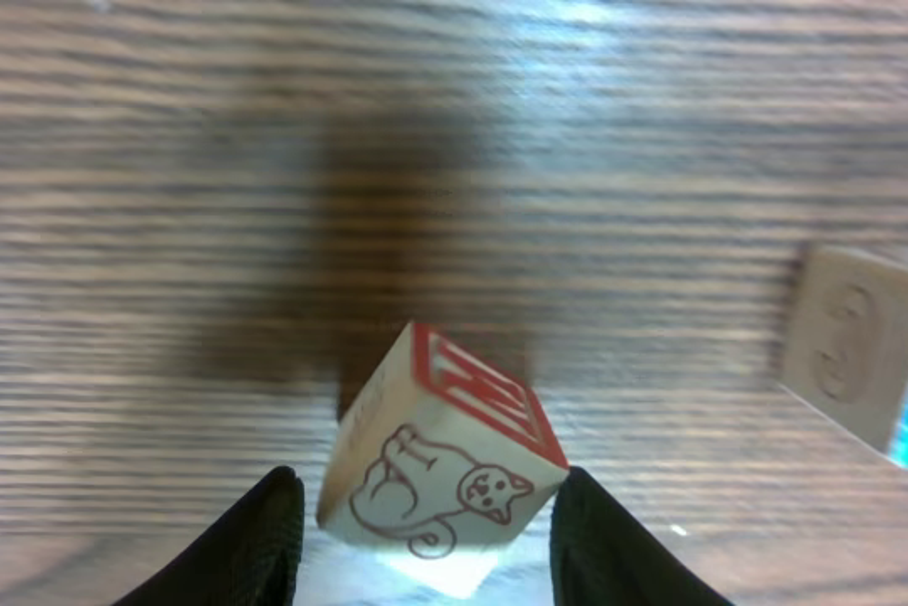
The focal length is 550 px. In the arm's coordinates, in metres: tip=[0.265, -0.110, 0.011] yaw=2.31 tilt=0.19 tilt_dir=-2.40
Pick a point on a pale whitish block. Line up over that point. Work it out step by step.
Pale whitish block: at (871, 335)
Where the gripper would land: (413, 497)
Gap right in the image ≈ 0.074 m
Gap up in the image ≈ 0.030 m
Image right, in the arm's axes = (cos(yaw), sin(yaw)) = (cos(2.31), sin(2.31)) = (-0.674, 0.739)
Image up, in the arm's axes = (-sin(yaw), cos(yaw)) = (-0.739, -0.674)
Move = gap right × image right + gap up × image up = 0.074 × (-0.674, 0.739) + 0.030 × (-0.739, -0.674) = (-0.072, 0.034) m
Target = tip + move = (0.265, -0.110) + (-0.072, 0.034) = (0.193, -0.076) m
Length of the move = √((-0.072)² + 0.034²) = 0.080 m
Lined up to begin with (within 0.02 m)? 0.080 ≥ 0.02, so no
